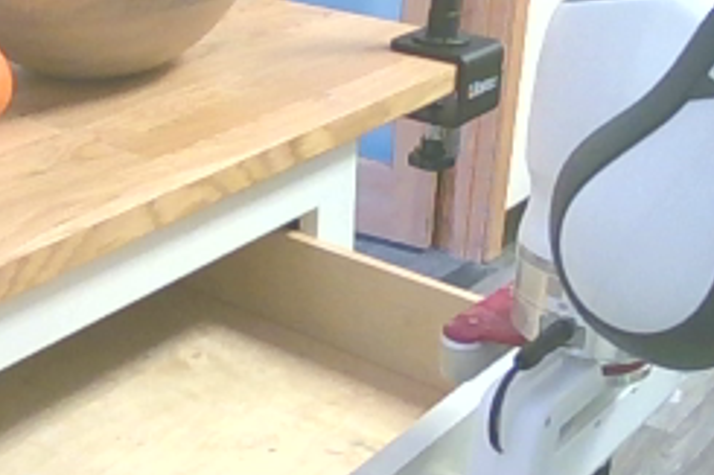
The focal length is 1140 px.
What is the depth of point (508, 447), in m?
0.540
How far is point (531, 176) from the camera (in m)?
0.555
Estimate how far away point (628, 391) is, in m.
0.614
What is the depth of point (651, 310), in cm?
42.3
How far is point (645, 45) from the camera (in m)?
0.500
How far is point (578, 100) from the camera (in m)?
0.519
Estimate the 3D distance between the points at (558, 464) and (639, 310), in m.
0.160
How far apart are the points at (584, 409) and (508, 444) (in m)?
0.065
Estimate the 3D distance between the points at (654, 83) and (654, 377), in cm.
20.0
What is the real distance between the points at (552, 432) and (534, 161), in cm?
13.1
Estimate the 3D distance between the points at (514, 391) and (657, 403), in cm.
16.0
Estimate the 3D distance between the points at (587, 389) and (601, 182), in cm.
17.0
